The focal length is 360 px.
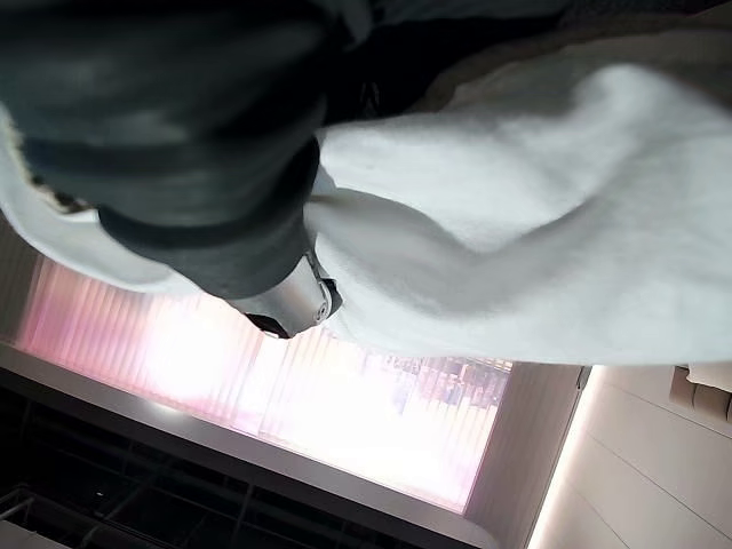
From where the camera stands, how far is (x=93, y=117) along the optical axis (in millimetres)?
97

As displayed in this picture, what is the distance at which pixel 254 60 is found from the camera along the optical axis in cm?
10.0

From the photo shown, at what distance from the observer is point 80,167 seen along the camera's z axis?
0.112m

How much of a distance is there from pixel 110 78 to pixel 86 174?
0.040 metres

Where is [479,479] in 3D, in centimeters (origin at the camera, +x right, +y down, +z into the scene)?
(69.3, 99.3, 191.4)

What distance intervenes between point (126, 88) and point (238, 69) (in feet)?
0.093

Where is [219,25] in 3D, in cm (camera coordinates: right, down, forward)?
(-3.2, -6.5, 8.9)

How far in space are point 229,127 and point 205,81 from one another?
13 mm

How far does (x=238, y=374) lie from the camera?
1985 millimetres

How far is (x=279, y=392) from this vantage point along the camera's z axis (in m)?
1.978

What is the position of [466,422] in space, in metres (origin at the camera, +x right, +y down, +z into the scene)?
(0.639, 0.712, 1.968)

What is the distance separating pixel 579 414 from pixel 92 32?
2196 millimetres

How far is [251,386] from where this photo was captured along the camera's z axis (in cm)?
198.2

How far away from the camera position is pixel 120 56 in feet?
0.275

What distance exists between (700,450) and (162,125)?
6.101ft

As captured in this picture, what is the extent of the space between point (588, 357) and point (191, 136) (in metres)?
0.146

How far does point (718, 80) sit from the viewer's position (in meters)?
0.102

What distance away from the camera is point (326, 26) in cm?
11.1
